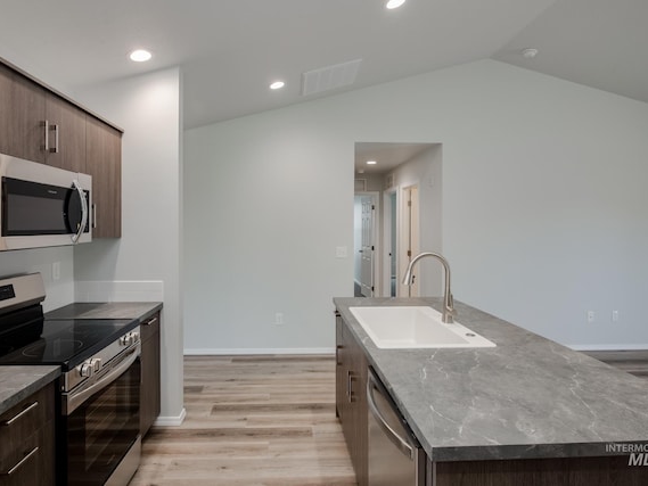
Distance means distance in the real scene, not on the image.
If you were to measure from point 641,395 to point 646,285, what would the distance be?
431cm

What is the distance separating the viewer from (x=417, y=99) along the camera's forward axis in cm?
433

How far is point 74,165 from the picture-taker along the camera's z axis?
2.12 metres

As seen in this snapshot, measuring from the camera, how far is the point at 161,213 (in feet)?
8.79

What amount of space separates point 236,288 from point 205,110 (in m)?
1.83

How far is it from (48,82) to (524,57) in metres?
4.18

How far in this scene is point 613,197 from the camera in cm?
439

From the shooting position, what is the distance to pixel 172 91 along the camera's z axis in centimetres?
268

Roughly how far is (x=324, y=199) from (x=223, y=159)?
3.77ft

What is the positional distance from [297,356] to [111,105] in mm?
2887

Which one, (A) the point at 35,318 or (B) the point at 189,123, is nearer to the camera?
(A) the point at 35,318

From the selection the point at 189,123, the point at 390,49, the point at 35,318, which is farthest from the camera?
the point at 189,123

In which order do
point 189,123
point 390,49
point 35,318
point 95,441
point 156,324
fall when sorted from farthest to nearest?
point 189,123 > point 390,49 > point 156,324 > point 35,318 > point 95,441

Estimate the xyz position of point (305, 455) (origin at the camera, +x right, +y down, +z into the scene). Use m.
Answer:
(-0.11, 1.28, 2.38)

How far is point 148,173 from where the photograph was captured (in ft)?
8.81

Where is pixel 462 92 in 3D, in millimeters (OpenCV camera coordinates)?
(1527, -1653, 4345)

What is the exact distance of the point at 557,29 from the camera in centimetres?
346

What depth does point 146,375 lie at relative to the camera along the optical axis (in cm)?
239

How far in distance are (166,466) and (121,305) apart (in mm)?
1005

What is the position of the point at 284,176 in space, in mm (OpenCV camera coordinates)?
(-430, -713, 4271)

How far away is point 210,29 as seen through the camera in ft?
7.57

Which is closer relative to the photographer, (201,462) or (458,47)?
(201,462)

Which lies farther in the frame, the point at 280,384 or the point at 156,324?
the point at 280,384
